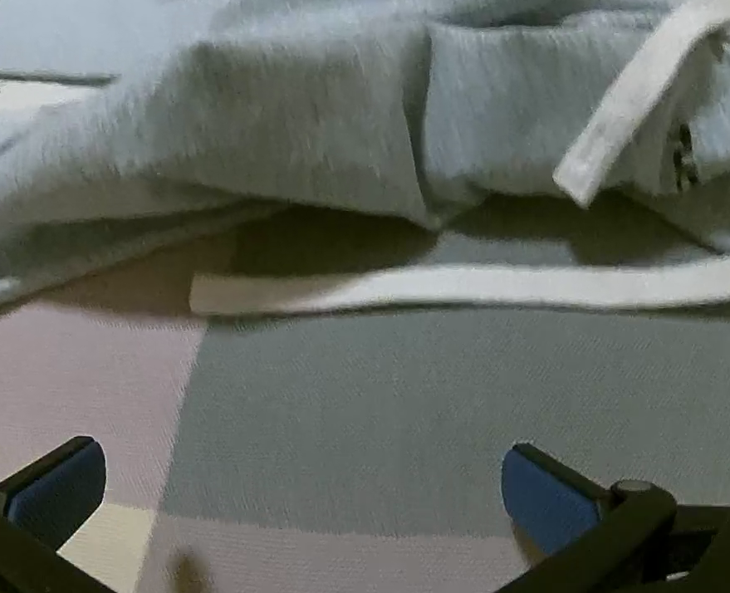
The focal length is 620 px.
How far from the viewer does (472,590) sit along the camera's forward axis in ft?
0.51

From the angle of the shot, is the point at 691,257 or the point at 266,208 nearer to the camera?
the point at 691,257

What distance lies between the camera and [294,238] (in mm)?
239

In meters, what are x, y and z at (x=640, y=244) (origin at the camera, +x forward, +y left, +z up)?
(0.216, -0.104, 0.020)

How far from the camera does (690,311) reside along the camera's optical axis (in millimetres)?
196

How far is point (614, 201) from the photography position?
230 millimetres

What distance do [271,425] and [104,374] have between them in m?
0.07

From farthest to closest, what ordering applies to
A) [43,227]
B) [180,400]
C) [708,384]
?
[43,227], [180,400], [708,384]

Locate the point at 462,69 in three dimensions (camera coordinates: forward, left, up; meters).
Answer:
(0.208, -0.036, 0.080)

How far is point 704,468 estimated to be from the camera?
0.537ft

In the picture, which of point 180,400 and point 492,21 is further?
point 492,21

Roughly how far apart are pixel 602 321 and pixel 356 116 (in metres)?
0.11

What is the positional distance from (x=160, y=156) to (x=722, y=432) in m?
0.20

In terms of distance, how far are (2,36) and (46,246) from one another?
330 millimetres

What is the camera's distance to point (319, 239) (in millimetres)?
237

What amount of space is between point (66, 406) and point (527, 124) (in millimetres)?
195

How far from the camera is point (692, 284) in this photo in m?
0.19

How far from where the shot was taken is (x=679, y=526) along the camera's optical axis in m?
0.08

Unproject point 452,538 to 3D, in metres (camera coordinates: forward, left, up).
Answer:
(0.165, -0.026, -0.068)

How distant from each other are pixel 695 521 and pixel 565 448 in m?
0.10

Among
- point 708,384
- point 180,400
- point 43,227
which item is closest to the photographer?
point 708,384

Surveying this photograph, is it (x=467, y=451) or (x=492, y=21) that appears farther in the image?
(x=492, y=21)

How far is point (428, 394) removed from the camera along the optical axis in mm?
194
